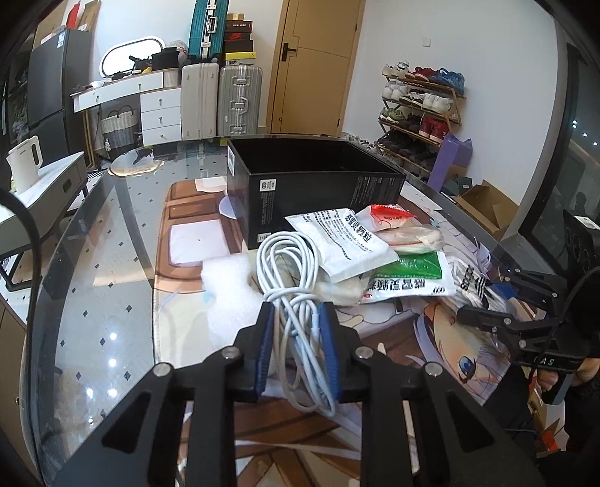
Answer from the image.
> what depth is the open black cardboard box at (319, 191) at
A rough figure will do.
Estimated at 0.20 metres.
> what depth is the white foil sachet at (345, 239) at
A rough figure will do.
Estimated at 0.18 metres.
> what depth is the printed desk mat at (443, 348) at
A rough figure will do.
Estimated at 0.15 metres.
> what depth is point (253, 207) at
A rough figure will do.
Estimated at 0.18 metres.
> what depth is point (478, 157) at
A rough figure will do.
Estimated at 1.14 metres.
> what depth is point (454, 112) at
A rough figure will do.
Estimated at 1.11 metres.
